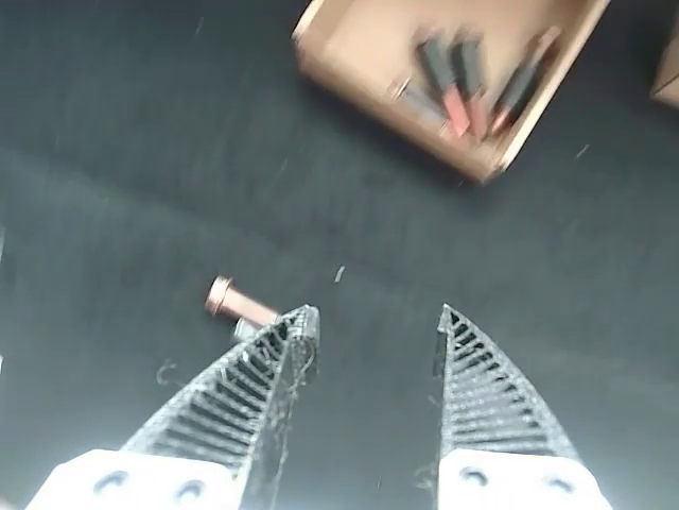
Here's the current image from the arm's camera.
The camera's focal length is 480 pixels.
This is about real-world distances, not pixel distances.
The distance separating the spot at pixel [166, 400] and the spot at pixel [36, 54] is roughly 26 cm.
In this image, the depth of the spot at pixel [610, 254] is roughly 32 cm.
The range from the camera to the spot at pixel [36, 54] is 35 cm.
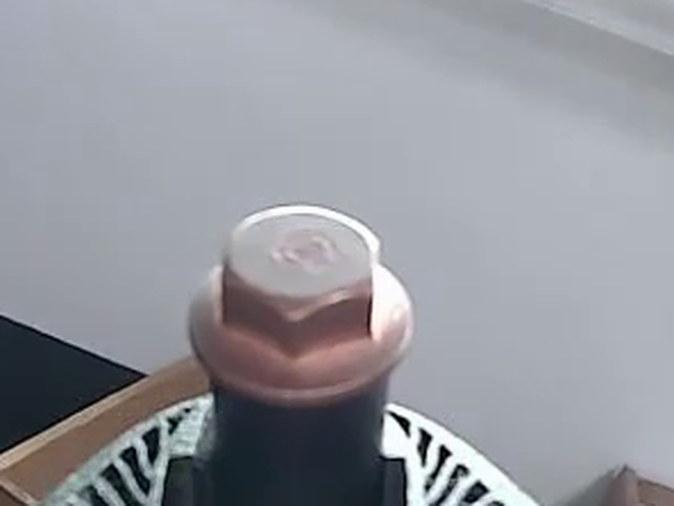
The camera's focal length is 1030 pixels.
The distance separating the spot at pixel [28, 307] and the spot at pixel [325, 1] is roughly 22 cm.
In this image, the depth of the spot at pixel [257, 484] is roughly 12 cm.
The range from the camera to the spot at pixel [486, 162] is 47 cm.
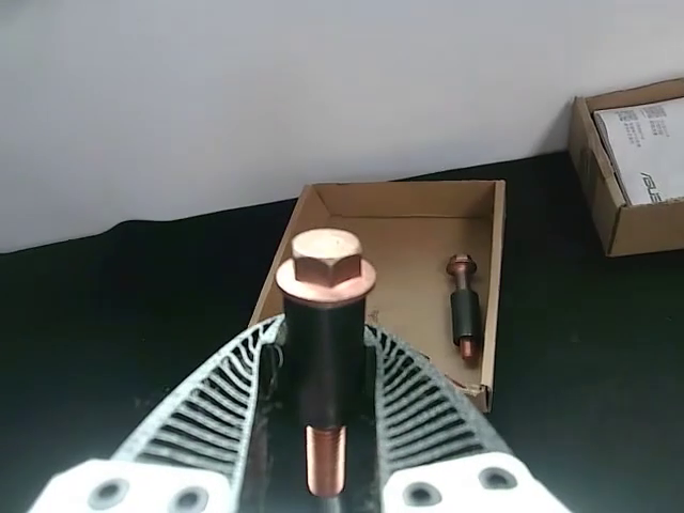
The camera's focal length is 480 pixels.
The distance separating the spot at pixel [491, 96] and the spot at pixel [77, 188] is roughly 38 cm.
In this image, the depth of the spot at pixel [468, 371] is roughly 30 cm.
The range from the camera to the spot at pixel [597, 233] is 34 cm.
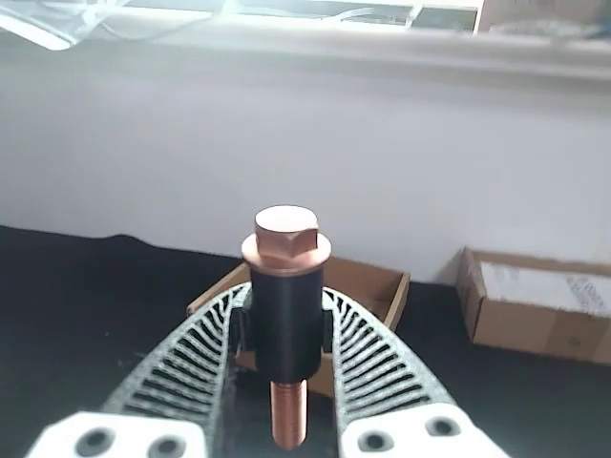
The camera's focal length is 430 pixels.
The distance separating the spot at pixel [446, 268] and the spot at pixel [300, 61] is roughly 27 cm.
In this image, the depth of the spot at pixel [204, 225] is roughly 53 cm.
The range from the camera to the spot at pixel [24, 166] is 55 cm.
